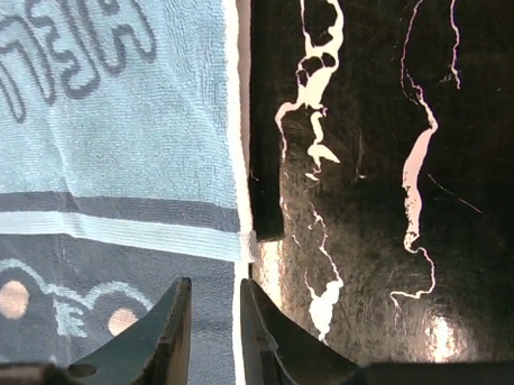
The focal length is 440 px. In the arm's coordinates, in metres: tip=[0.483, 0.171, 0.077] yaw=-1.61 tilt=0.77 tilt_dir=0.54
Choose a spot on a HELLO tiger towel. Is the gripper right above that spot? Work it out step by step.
HELLO tiger towel: pixel (92, 128)
Spot straight below the gripper: (280, 244)
Gap right in the image ~ -0.104 m
Gap up in the image ~ 0.052 m
Image right, in the arm's axes = (cos(yaw), sin(yaw)) = (cos(-1.61), sin(-1.61)) = (-0.039, -0.999)
Image up, in the arm's axes = (-sin(yaw), cos(yaw)) = (0.999, -0.039)
Move = gap right * image right + gap up * image up = -0.104 * (-0.039, -0.999) + 0.052 * (0.999, -0.039) = (0.056, 0.102) m
New position = tip + move = (0.483, 0.171) + (0.056, 0.102) = (0.539, 0.273) m
Length of the move = sqrt(0.056**2 + 0.102**2) = 0.116 m
Lined up (within 0.02 m)? 0.116 >= 0.02, so no
